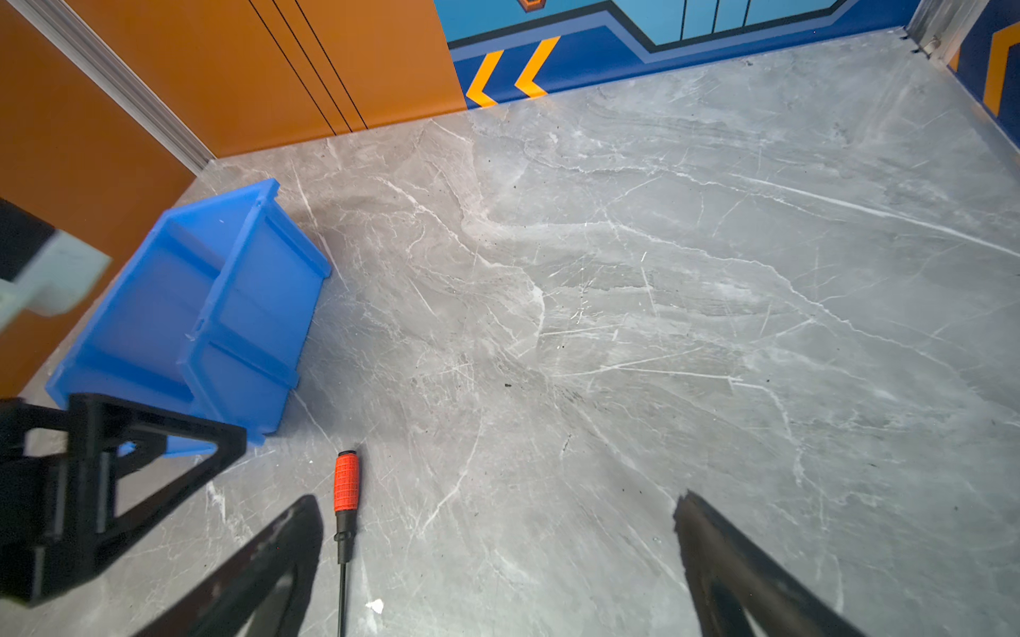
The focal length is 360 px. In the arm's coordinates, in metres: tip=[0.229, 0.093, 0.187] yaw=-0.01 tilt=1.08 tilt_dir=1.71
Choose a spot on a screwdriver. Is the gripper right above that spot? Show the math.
Screwdriver: pixel (345, 479)
Spot straight below the gripper: (570, 542)
Gap right in the picture ≈ -0.172 m
Gap up in the picture ≈ 0.043 m
Picture right, in the arm's axes = (cos(yaw), sin(yaw)) = (cos(-0.01), sin(-0.01)) = (1.000, -0.010)
Picture up, in the arm's axes = (-sin(yaw), cos(yaw)) = (0.010, 1.000)
Move = gap right × picture right + gap up × picture up = -0.172 × (1.000, -0.010) + 0.043 × (0.010, 1.000) = (-0.172, 0.045) m
Goal = tip + move = (0.229, 0.093) + (-0.172, 0.045) = (0.057, 0.138) m
Length of the move = √((-0.172)² + 0.045²) = 0.178 m
Lined up (within 0.02 m)? 0.178 ≥ 0.02, so no
